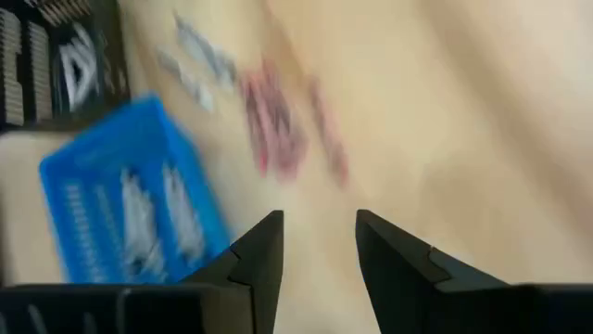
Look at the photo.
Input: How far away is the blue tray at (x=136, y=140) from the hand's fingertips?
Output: Roughly 20.6 cm.
